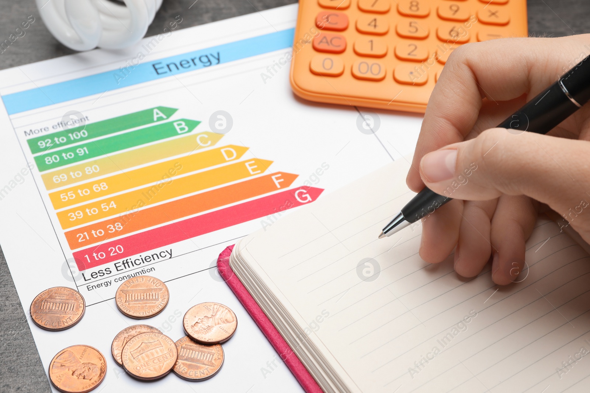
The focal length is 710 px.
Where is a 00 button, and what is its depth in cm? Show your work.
Pixel: (368, 70)
Opposite edges: (352, 68), (385, 72)
Size in the image = sqrt((385 - 352)^2 + (72 - 68)^2) = 33 px
Physical size ≈ 1.4 cm
Distance from the camera = focal length * physical size / size in the image = 710 * 1.4 / 33 = 30.1 cm
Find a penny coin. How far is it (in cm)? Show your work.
Pixel: (149, 356)
Opposite edges: (122, 360), (177, 350)
Size in the image = sqrt((177 - 122)^2 + (360 - 350)^2) = 56 px
Physical size ≈ 1.8 cm
Distance from the camera = focal length * physical size / size in the image = 710 * 1.8 / 56 = 22.8 cm
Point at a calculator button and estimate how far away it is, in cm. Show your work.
Pixel: (370, 47)
Opposite edges: (353, 46), (386, 48)
Size in the image = sqrt((386 - 353)^2 + (48 - 46)^2) = 33 px
Physical size ≈ 1.4 cm
Distance from the camera = focal length * physical size / size in the image = 710 * 1.4 / 33 = 30.1 cm
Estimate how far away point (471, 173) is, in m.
0.218
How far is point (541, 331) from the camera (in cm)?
23.4
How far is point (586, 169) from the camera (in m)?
0.207
